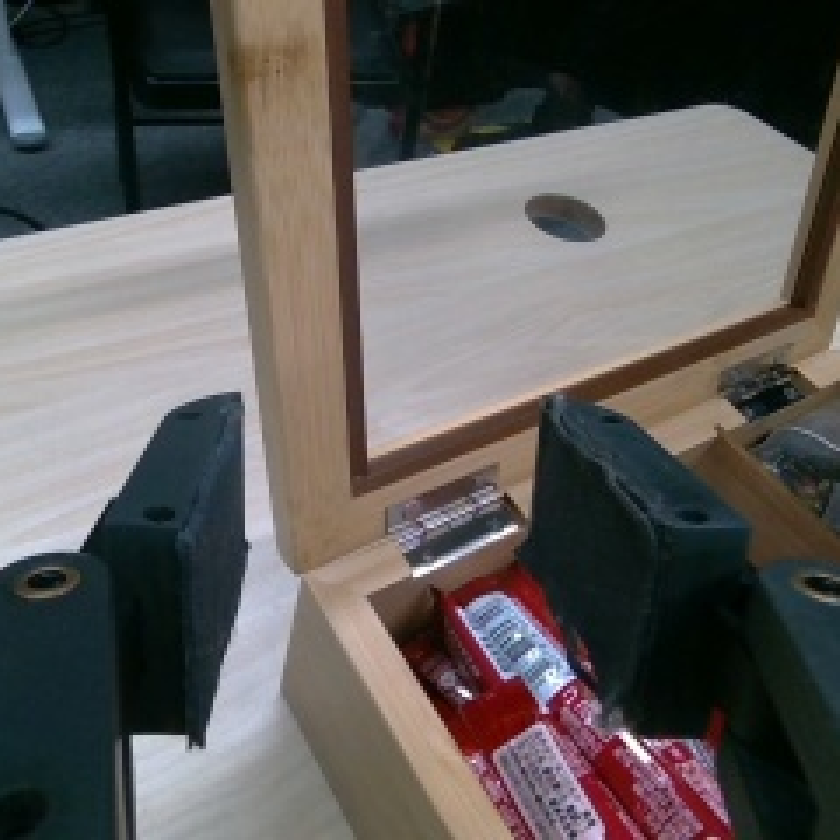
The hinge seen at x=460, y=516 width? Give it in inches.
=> approx. 0.7 inches
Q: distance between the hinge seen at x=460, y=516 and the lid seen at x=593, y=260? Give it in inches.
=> approx. 3.2 inches
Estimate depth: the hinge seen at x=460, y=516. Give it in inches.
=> approx. 8.3 inches
